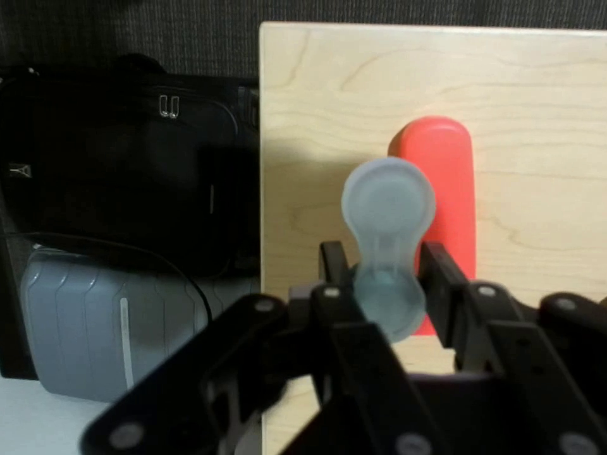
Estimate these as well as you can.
Tell me how far into the scene point (214, 309) sits, measured from the camera. [centimeters] Digits only.
Answer:
94.1
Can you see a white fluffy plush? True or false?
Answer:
False
I'd like to know which is nearer the camera: the red case or point (233, 430). If it isn't there, say 'N/A'.
Answer:
point (233, 430)
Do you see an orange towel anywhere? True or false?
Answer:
False
i need the depth for point (505, 63)
[centimeters] Digits only.
Answer:
22.0
